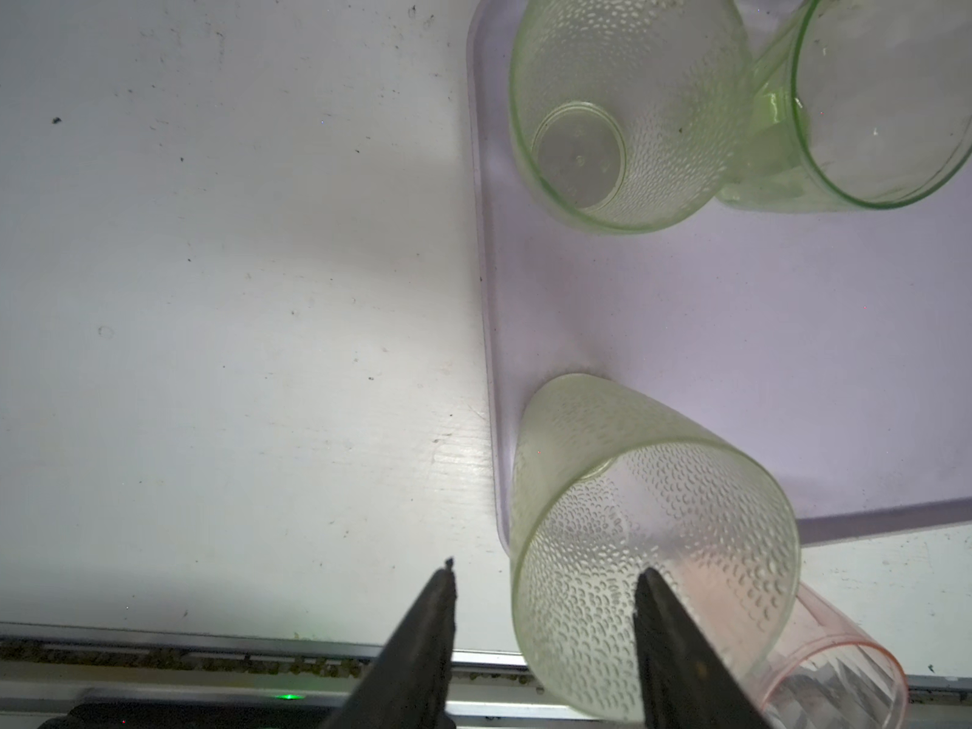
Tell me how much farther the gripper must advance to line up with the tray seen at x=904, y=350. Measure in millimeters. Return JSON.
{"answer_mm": 146}
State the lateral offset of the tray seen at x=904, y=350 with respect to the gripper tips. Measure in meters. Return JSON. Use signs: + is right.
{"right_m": 0.21}
